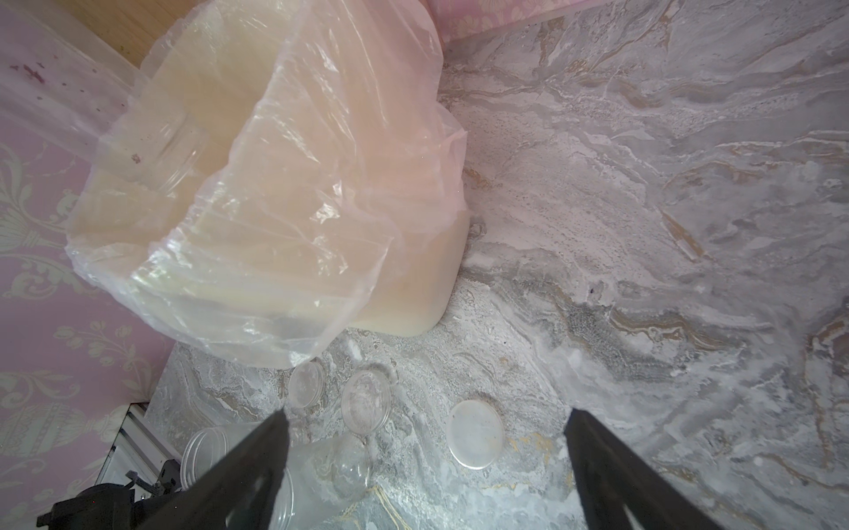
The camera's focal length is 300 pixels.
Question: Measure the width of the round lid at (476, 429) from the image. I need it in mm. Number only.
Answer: 57

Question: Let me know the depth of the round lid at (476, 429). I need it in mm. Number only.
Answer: 293

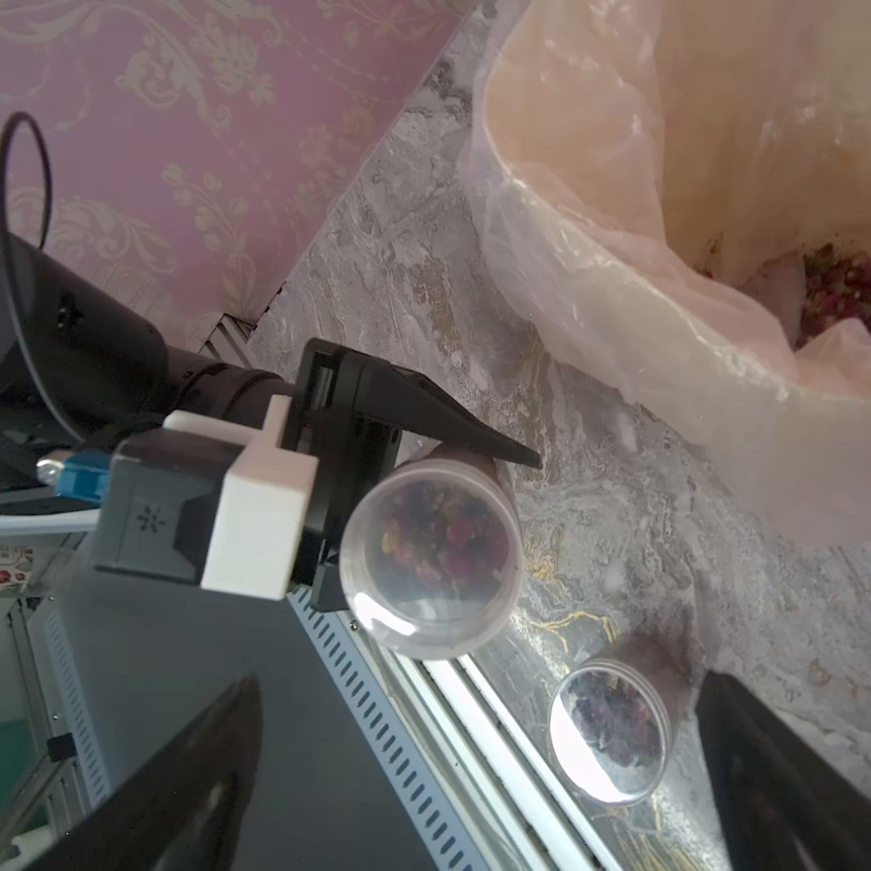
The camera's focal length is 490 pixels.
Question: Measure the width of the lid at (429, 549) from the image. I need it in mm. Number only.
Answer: 59

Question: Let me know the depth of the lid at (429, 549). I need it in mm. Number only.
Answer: 161

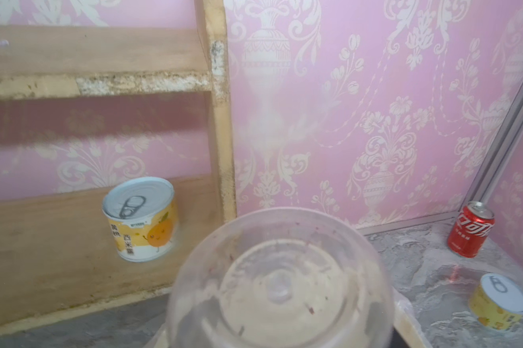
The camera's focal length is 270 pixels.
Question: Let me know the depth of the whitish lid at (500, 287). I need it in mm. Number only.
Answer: 498

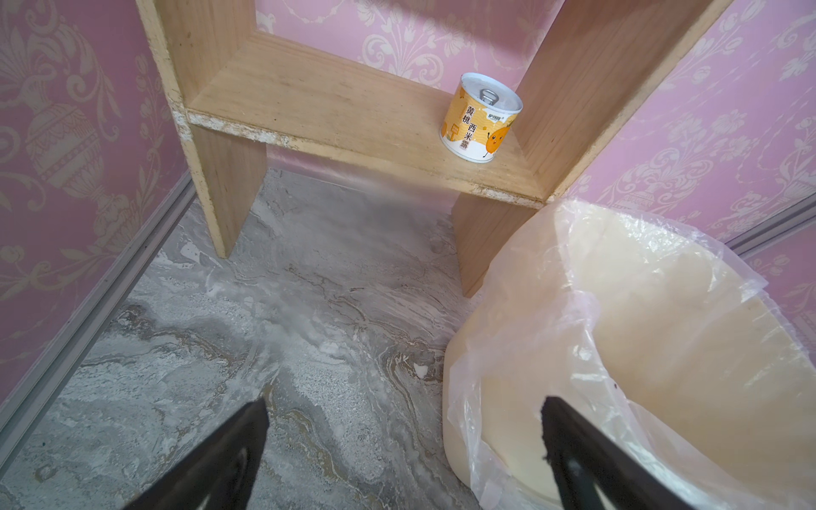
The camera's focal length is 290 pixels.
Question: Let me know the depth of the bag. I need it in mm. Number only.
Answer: 338

